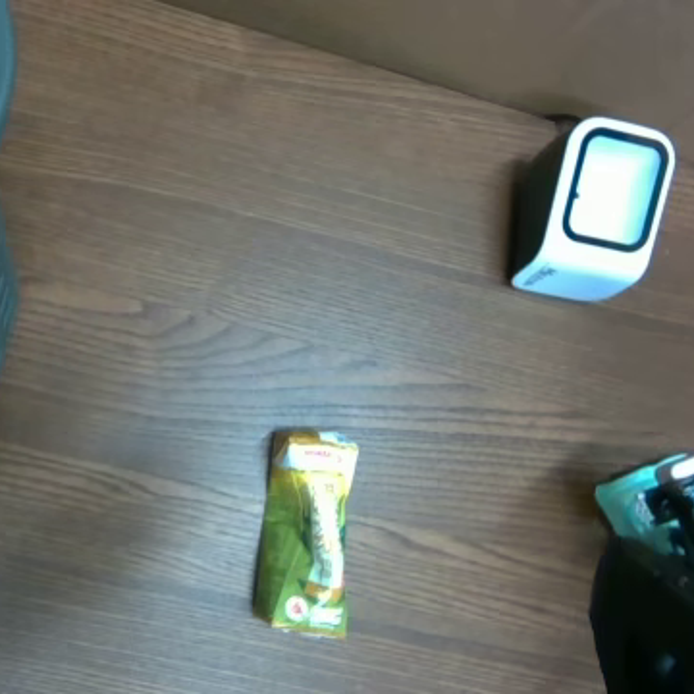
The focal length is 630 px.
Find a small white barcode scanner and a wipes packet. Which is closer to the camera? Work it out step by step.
Small white barcode scanner: at (592, 186), depth ≈ 46.5 cm
Wipes packet: at (301, 565), depth ≈ 41.9 cm
Comparison: 41.9 < 46.5
Answer: wipes packet
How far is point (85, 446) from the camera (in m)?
0.449
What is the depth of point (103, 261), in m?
0.474
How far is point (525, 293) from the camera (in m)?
0.524
